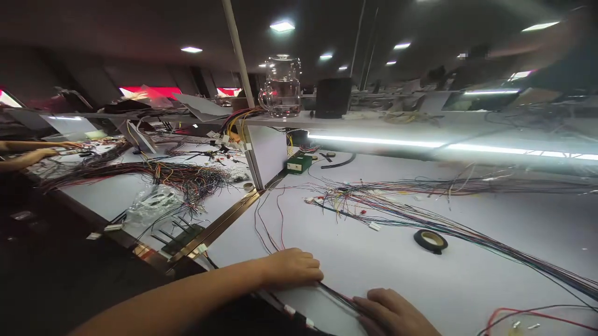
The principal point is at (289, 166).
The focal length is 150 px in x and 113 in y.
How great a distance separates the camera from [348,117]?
35.2 cm

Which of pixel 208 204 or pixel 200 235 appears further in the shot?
pixel 208 204

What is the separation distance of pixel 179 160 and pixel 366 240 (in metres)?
1.077

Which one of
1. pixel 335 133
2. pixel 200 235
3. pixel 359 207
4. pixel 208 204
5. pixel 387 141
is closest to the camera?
pixel 387 141

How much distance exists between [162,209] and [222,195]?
185 mm

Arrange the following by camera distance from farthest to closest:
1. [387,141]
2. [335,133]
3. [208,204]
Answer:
[208,204] → [335,133] → [387,141]

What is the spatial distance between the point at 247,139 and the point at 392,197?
567mm

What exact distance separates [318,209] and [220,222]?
1.031ft

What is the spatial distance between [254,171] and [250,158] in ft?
0.237

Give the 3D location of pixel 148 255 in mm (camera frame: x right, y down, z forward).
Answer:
(-359, 303, 377)

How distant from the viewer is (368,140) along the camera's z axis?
12.89 inches

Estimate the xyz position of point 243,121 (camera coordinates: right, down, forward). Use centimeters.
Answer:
(-12.6, -16.8, 41.1)

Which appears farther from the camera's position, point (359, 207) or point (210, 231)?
point (359, 207)

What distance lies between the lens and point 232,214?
0.489 metres

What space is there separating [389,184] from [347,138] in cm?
41.0

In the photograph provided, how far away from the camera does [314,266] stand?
30.1 centimetres

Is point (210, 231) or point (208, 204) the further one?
point (208, 204)

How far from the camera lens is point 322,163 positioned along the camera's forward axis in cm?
80.2

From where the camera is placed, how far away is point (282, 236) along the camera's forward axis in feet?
1.344

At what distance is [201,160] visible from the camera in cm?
90.3

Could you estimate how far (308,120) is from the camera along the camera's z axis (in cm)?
37.8

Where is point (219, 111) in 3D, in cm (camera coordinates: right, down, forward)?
(-22.0, -23.2, 46.8)

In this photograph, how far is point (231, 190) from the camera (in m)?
0.610
